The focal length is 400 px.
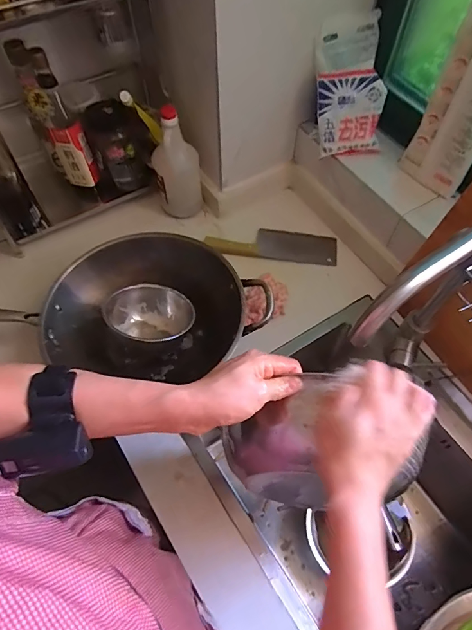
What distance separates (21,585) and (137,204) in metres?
0.787

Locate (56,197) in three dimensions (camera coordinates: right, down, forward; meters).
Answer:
(-0.398, -0.256, 0.933)

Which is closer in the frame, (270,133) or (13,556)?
(13,556)

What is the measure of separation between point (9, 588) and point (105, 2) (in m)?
0.799

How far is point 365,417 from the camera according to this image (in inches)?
13.92

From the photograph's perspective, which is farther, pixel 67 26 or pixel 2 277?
pixel 2 277

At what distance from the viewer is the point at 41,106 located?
0.783m

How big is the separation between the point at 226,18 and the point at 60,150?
15.40 inches

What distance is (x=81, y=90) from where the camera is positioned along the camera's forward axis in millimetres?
849

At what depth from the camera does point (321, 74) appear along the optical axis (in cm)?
73.9

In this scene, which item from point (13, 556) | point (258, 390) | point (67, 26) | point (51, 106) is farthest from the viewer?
point (51, 106)

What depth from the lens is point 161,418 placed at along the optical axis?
363mm

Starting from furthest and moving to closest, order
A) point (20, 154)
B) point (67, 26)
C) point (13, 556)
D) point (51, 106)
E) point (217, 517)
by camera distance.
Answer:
point (20, 154) > point (51, 106) > point (67, 26) > point (217, 517) > point (13, 556)

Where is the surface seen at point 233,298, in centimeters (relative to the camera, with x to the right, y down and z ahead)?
(-0.4, -2.6, 71.5)

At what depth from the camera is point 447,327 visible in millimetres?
699

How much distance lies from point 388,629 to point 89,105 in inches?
35.56

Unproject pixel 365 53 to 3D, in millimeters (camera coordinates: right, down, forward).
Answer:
(242, -477, 768)

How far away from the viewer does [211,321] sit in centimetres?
73.0

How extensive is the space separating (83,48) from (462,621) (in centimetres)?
105.4

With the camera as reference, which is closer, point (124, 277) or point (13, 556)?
point (13, 556)

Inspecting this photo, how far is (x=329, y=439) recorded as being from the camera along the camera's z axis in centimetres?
35.9

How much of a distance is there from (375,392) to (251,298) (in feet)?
1.377

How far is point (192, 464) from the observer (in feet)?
2.025
